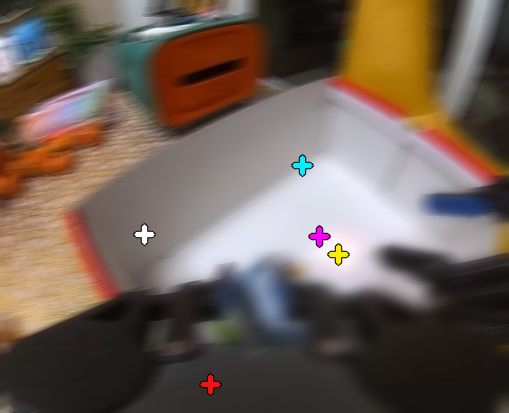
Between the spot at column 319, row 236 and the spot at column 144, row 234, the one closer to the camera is the spot at column 144, row 234.
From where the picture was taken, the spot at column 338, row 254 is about 9.4 inches away.
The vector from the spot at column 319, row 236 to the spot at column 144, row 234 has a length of 6.4 inches.
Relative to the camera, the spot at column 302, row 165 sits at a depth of 12.5 inches.
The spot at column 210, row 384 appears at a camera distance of 1.8 inches.
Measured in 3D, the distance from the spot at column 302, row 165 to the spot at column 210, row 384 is 11.6 inches.
